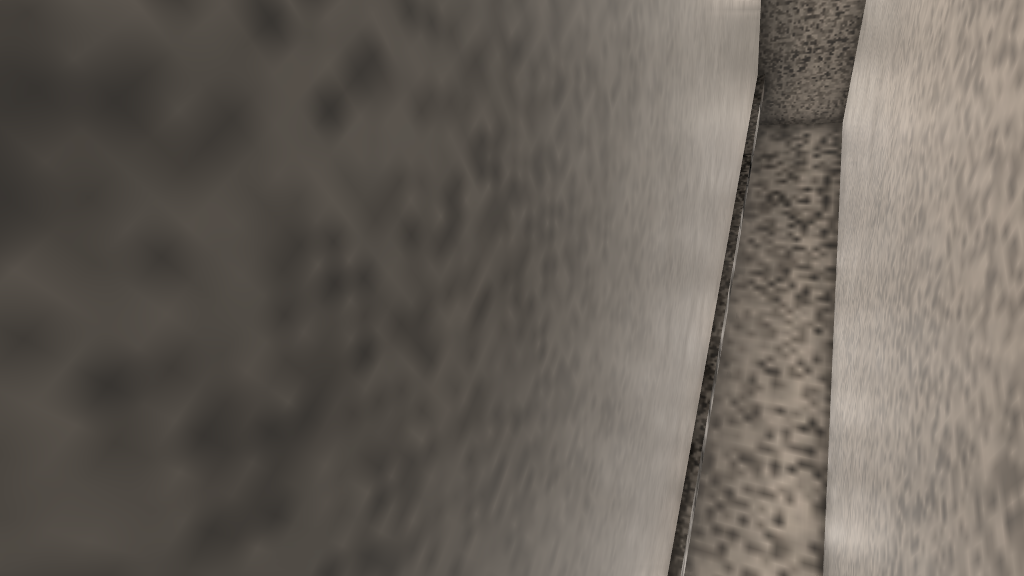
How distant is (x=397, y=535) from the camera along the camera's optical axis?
9.8 centimetres

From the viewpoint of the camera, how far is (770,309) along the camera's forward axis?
0.659 meters

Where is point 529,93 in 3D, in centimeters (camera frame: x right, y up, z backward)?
(0.4, 4.6, -12.7)

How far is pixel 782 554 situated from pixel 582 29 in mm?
532

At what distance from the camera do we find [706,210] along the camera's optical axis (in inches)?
17.06

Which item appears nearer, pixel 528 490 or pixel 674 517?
pixel 528 490

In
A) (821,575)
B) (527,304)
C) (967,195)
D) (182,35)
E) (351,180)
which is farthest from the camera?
(821,575)

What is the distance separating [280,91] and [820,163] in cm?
86.3

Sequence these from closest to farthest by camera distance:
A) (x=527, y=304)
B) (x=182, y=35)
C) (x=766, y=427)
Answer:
(x=182, y=35)
(x=527, y=304)
(x=766, y=427)

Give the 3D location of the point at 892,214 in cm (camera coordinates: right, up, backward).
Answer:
(25.1, 4.8, -35.5)

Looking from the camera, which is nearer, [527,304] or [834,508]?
[527,304]

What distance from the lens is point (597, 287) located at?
7.52 inches

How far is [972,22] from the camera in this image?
230 millimetres

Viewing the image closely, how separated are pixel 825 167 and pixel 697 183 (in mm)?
511

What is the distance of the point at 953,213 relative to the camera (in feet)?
0.743

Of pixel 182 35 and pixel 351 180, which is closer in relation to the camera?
pixel 182 35

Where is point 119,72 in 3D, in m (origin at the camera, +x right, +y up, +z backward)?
(-0.037, 0.020, -0.050)

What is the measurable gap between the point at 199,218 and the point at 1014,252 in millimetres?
213

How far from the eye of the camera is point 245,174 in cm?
6.3

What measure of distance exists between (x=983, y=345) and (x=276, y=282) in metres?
0.218

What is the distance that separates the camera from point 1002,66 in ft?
0.623

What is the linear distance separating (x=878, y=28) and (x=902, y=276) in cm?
35.7

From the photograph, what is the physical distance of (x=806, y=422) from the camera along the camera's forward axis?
1.865ft
